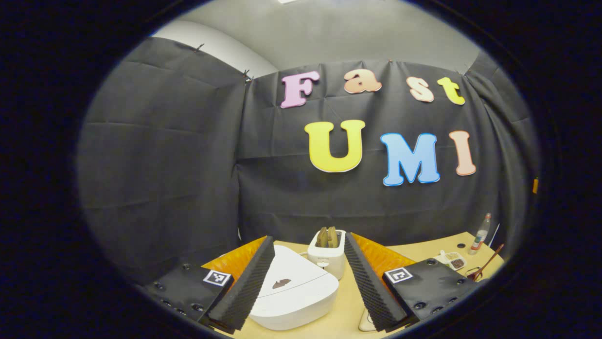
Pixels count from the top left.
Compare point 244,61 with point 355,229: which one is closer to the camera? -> Point 355,229.
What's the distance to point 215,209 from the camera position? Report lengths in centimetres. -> About 70.3 centimeters.
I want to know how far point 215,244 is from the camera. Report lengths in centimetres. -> About 64.2 centimeters.
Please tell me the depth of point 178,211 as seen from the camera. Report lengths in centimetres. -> About 50.5 centimeters.
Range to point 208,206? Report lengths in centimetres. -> About 67.1 centimeters.
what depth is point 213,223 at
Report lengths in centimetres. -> About 67.4 centimeters.
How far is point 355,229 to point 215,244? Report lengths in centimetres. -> About 73.5 centimeters.
